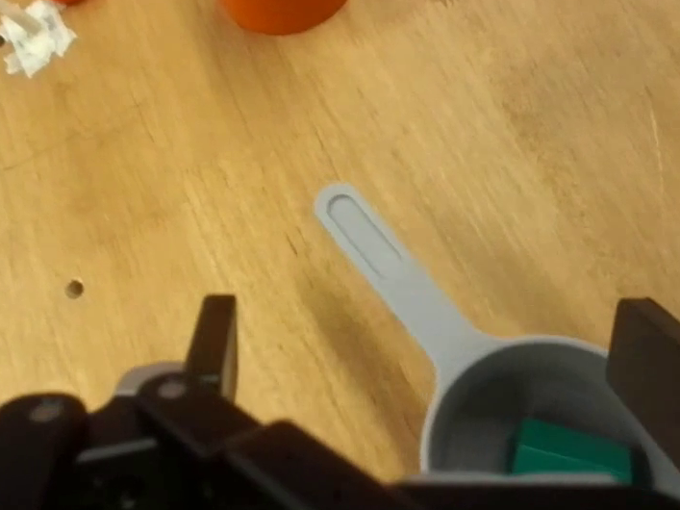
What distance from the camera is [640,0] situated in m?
0.34

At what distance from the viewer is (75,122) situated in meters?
0.37

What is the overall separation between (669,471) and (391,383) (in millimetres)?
109

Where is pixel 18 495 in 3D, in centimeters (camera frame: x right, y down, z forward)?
(-4.1, 3.1, 8.8)

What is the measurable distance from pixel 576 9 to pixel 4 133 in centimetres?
30.2

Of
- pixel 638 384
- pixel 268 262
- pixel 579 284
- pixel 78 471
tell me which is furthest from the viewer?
pixel 268 262

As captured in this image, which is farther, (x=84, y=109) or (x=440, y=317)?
(x=84, y=109)

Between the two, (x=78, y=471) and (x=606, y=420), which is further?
(x=606, y=420)

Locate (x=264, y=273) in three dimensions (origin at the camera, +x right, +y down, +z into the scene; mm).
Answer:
(-36, 9, 332)

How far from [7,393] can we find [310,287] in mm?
157

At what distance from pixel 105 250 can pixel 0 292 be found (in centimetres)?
5.9

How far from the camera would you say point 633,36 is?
336 millimetres

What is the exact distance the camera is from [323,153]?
0.34 meters

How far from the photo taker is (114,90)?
1.215ft

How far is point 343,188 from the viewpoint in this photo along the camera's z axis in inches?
10.94

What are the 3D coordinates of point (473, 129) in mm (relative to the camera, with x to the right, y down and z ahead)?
(62, -59, 336)

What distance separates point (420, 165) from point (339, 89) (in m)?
0.06

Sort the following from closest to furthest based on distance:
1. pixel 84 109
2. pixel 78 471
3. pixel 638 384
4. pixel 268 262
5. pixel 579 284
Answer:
pixel 78 471 → pixel 638 384 → pixel 579 284 → pixel 268 262 → pixel 84 109

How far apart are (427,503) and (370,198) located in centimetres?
25.0

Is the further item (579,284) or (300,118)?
(300,118)

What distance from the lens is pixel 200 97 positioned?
1.186ft

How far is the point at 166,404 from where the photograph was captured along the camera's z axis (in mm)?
109

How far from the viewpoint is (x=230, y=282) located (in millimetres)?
333
